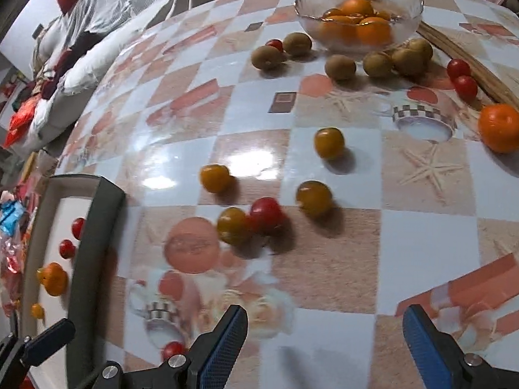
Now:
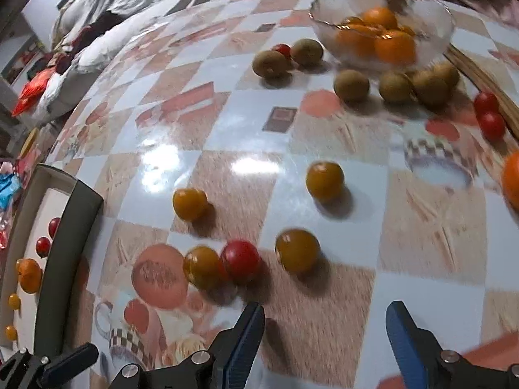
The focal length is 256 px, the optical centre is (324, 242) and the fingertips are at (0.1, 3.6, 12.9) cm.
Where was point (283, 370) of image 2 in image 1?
[312, 305]
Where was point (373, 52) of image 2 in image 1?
[355, 38]
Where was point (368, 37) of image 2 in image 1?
[349, 25]
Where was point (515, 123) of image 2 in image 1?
[487, 82]
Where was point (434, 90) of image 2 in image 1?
[412, 63]
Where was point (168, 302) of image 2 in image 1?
[202, 266]
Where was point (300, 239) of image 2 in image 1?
[316, 188]
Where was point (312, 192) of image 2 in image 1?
[319, 154]
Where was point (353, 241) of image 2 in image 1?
[359, 189]
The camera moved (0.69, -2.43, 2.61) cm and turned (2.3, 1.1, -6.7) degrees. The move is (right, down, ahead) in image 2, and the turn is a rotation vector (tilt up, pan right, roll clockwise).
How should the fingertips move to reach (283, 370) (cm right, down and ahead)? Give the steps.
In image 1: (312, 305)
Lens distortion: too large to triangulate
Depth by eye: about 11.9 cm
Right of the camera: about -2.1 cm
Down from the camera: about 6.6 cm
Offset = (right, down, depth) - fingertips = (-2.1, 6.6, 11.9) - (0.1, 3.6, 12.9) = (-2.2, 3.0, -1.0) cm
Is that point where the fingertips would close? no
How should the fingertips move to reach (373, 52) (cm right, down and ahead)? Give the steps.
In image 1: (355, 38)
Lens distortion: too large to triangulate
Depth by eye: about 15.5 cm
Right of the camera: about 3.8 cm
Down from the camera: about -14.7 cm
Offset = (right, down, depth) - fingertips = (3.8, -14.7, 15.5) - (0.1, 3.6, 12.9) = (3.7, -18.3, 2.6) cm
Is that point where the fingertips would close? no
